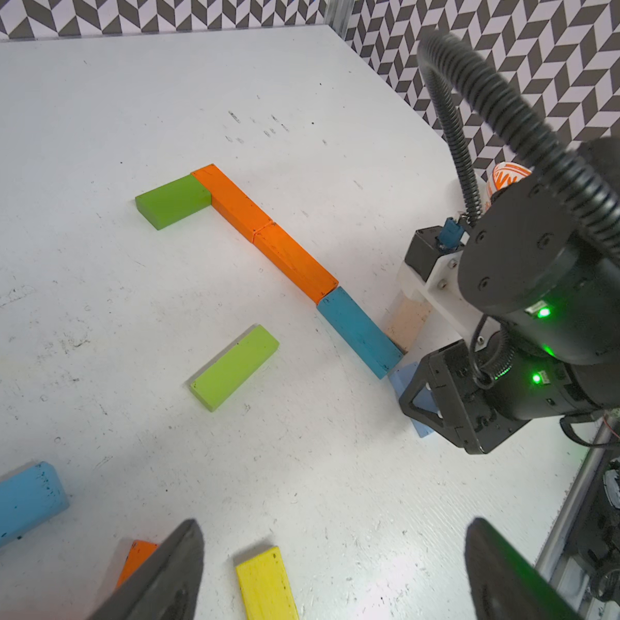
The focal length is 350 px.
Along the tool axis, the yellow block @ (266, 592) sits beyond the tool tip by 2 inches.
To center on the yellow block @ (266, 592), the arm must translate left.
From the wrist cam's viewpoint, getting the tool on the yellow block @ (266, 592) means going down.
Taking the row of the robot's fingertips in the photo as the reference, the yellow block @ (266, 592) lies below it.
